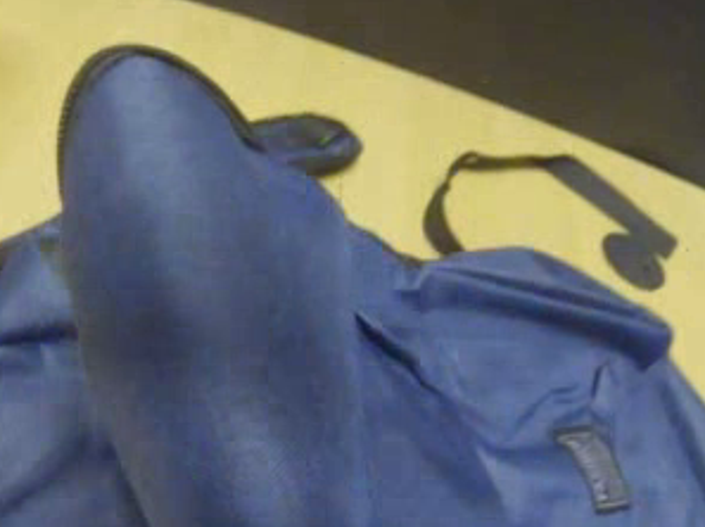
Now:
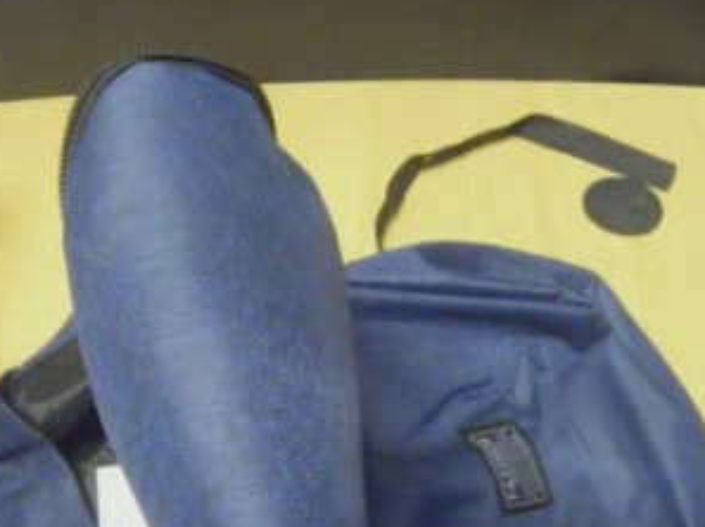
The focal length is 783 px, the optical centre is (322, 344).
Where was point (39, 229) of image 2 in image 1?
[36, 107]
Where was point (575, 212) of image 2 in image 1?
[597, 255]
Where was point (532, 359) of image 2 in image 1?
[610, 372]
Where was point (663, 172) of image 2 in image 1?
[665, 242]
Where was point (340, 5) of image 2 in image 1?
out of view
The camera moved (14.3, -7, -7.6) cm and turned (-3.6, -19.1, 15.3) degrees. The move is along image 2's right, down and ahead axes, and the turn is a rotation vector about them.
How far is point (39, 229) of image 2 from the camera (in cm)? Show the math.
Match in image 1: (36, 107)
Lens distortion: too large to triangulate
Depth by eye ≈ 54.5 cm
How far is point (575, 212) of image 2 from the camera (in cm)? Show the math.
Match in image 1: (597, 255)
Lens distortion: too large to triangulate
Depth by eye ≈ 50.2 cm
